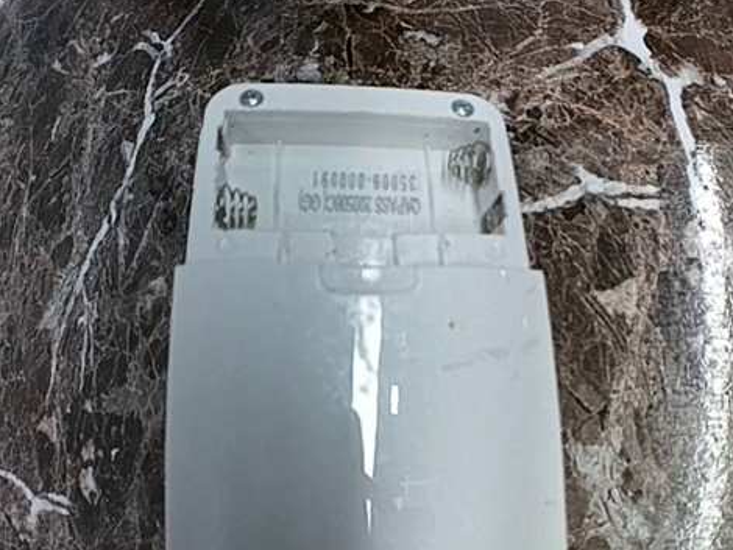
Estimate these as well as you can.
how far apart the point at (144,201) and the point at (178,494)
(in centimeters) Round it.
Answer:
19 cm
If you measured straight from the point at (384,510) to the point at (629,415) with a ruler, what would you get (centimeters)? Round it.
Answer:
12 cm
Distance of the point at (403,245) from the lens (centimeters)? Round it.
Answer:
8 cm
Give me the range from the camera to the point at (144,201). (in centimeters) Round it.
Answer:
22 cm
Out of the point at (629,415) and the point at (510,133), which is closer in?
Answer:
The point at (629,415)
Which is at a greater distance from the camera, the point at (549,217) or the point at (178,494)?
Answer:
The point at (549,217)
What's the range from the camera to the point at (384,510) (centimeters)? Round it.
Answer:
6 cm
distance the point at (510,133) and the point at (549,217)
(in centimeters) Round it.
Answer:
3 cm
